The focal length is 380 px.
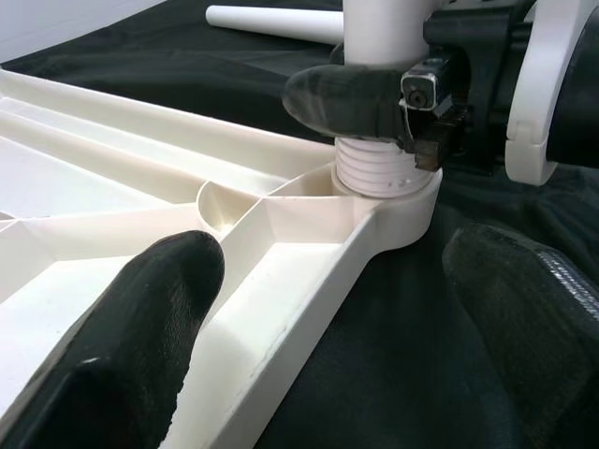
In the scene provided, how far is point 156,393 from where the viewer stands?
65 millimetres

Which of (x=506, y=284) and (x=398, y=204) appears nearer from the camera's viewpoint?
(x=506, y=284)

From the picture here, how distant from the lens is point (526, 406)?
7.0 centimetres

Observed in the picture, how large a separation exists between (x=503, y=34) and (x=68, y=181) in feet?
0.79

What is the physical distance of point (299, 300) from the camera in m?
0.16

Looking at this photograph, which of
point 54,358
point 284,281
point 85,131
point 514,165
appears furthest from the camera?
point 85,131

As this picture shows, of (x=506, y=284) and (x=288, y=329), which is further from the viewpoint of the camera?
(x=288, y=329)

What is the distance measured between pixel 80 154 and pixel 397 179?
0.20 meters

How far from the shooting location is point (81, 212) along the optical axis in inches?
8.37

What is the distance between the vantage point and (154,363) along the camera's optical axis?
6.4cm

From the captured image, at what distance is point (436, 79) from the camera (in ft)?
0.36

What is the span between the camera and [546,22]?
0.10m

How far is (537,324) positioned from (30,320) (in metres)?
0.19

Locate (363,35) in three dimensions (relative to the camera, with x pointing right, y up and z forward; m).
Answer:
(0.022, 0.066, 0.133)

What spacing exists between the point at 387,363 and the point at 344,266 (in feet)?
0.14

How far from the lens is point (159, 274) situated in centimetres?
7.1

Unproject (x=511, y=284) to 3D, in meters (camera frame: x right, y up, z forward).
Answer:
(0.041, -0.012, 0.074)

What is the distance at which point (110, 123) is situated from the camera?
0.865 ft

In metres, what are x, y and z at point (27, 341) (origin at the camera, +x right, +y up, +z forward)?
(-0.113, -0.049, 0.156)

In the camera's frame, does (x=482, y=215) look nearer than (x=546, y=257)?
No

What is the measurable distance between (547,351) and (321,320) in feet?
0.32

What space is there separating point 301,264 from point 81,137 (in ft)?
0.58

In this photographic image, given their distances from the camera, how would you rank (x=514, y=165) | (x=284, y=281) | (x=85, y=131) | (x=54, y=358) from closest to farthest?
(x=54, y=358) → (x=514, y=165) → (x=284, y=281) → (x=85, y=131)
